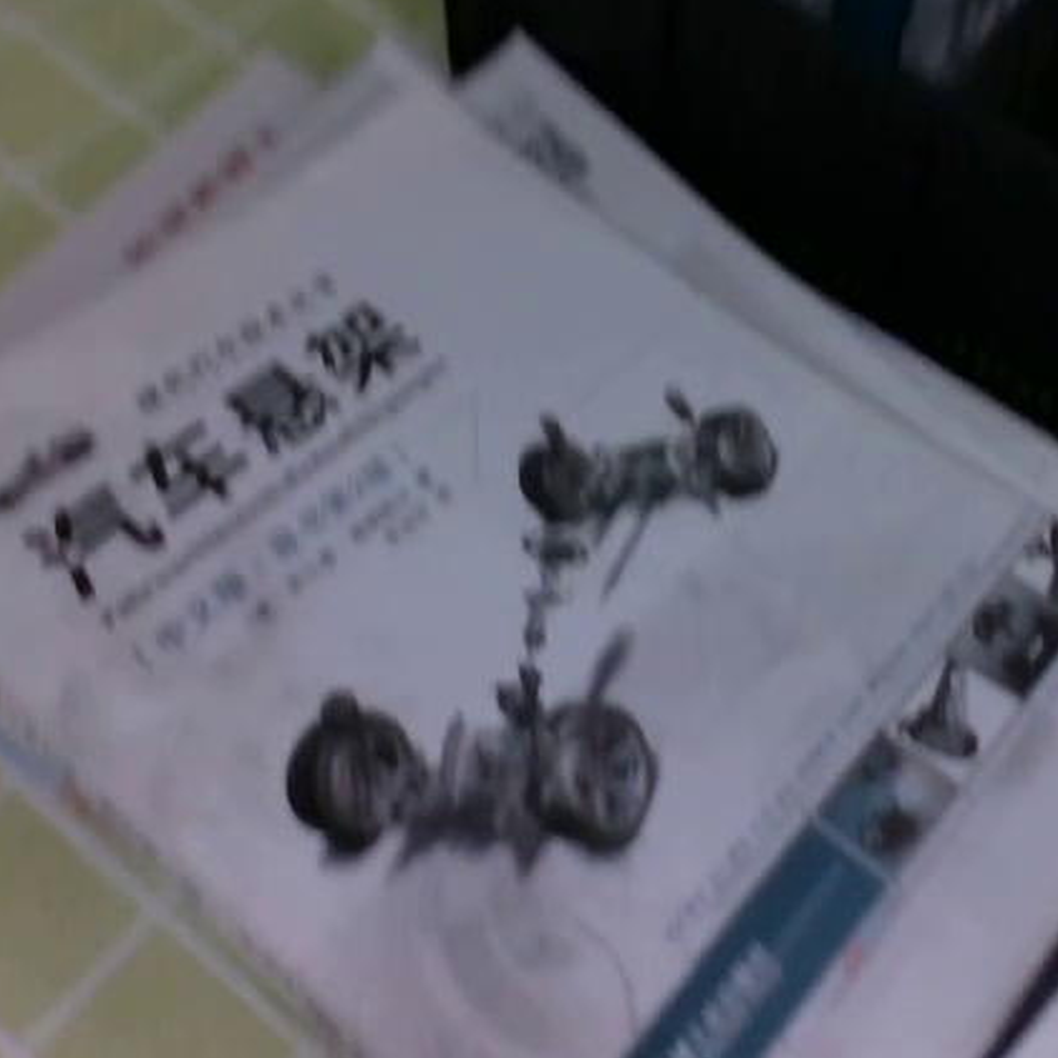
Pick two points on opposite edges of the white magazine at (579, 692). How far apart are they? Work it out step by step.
Real size ≈ 25.8 cm
Endpoints: (25, 346), (1024, 971)
Size in pixels = √((1024 - 25)² + (971 - 346)²) = 1178 px
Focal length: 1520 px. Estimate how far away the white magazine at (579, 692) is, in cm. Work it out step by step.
Depth = focal length · real size / size in pixels = 1520 · 25.8 / 1178 = 33.3 cm
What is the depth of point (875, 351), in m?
0.397
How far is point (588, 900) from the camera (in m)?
0.296
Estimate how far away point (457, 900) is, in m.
0.293
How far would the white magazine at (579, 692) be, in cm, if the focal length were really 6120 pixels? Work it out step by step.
Depth = focal length · real size / size in pixels = 6120 · 25.8 / 1178 = 134.0 cm
